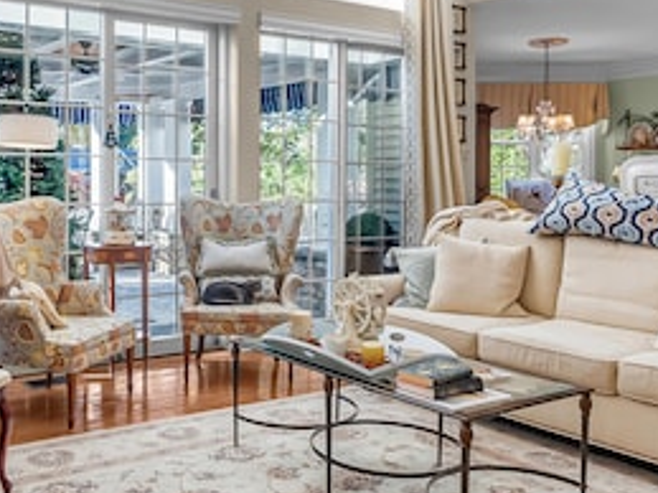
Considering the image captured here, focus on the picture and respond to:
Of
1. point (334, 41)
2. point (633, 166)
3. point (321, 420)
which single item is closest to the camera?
point (321, 420)

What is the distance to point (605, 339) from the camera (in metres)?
3.51

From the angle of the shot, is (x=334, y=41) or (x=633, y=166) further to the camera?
(x=633, y=166)

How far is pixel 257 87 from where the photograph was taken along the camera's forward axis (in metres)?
4.98

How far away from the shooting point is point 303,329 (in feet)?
13.4

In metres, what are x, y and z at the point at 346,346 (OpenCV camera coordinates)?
(0.04, 0.36, 2.86)

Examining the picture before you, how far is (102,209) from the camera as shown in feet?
14.6

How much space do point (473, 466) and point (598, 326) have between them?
3.67ft

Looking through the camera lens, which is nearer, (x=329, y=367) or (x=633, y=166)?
(x=329, y=367)

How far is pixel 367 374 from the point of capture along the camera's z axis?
2.68 m

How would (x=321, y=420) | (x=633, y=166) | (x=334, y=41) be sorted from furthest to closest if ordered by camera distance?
(x=633, y=166)
(x=334, y=41)
(x=321, y=420)

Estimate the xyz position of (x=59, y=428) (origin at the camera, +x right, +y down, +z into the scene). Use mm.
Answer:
(-1241, 830, 3321)

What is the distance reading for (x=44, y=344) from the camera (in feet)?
10.6

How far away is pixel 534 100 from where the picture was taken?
11.0 metres

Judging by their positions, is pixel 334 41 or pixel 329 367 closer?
pixel 329 367

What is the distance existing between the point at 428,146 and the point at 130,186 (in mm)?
2367

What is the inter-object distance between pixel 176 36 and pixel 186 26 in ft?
0.32

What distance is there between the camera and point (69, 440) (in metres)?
3.16

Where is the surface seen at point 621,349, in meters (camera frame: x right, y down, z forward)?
(1.14, 0.40, 3.37)

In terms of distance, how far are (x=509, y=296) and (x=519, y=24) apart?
4068 millimetres

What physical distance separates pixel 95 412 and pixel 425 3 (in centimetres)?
389

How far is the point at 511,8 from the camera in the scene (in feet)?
21.4

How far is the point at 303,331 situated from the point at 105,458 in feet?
4.44
